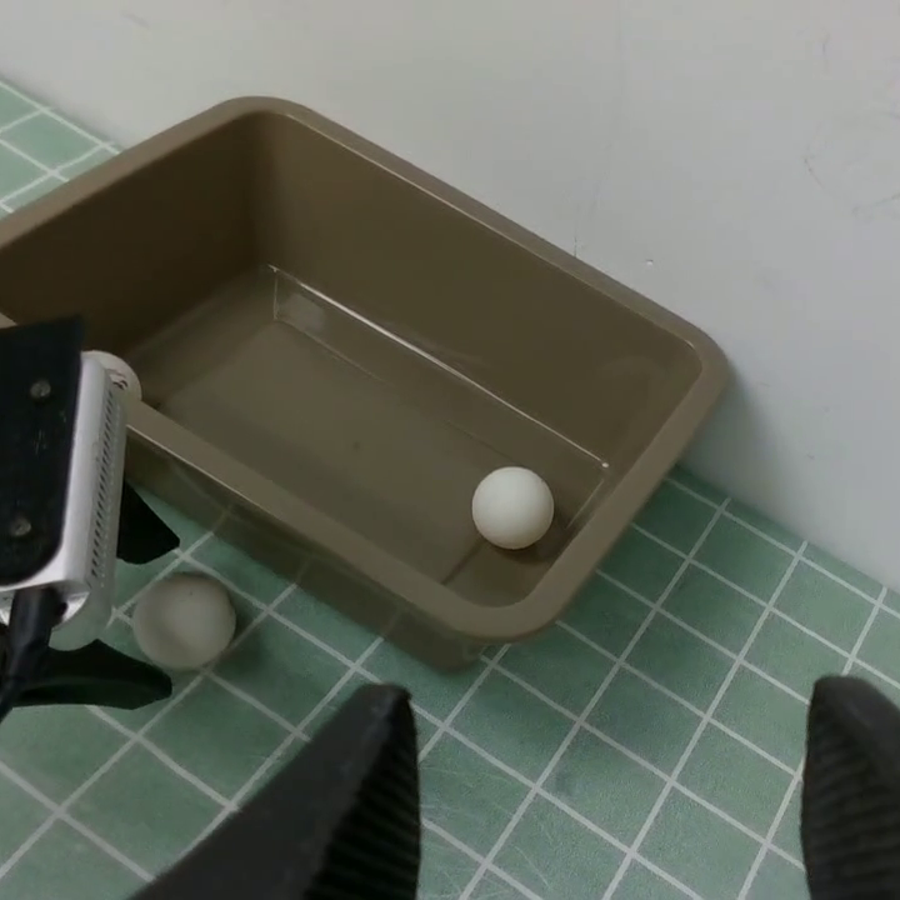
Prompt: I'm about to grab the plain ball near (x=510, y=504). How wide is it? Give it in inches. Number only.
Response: 1.5

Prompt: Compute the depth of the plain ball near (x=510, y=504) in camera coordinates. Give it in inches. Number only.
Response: 21.3

